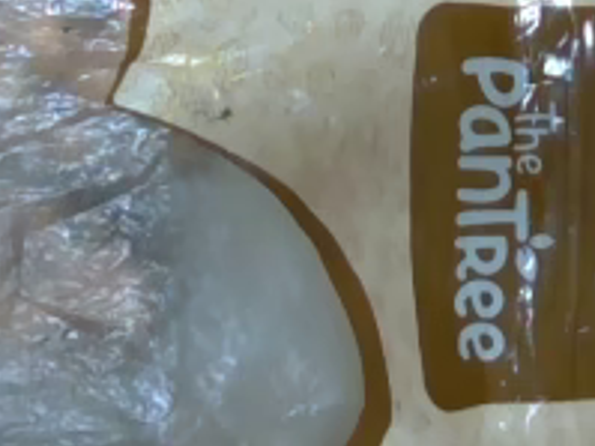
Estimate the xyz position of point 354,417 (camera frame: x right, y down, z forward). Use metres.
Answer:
(0.009, 0.032, 0.160)

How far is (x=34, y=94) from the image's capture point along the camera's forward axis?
14.9 centimetres

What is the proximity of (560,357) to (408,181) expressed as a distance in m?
0.042

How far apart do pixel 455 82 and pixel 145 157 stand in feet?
0.175

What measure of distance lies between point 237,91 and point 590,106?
0.062m

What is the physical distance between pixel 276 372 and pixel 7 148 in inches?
2.15

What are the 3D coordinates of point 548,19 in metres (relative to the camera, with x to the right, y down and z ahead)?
(0.043, -0.035, 0.166)

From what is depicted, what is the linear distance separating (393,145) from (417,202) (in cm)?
1.0

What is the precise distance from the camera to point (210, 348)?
153 mm

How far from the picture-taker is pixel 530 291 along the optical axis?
0.167 meters

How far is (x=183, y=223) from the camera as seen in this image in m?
0.152

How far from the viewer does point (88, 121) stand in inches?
5.89

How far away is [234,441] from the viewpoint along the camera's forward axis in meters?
0.157

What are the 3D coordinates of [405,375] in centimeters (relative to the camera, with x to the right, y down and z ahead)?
(1.8, 2.5, 16.2)

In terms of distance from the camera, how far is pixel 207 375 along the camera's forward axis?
0.504 ft

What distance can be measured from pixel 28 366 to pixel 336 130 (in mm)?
61

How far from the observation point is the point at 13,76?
149 mm

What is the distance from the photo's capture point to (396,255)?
0.527ft
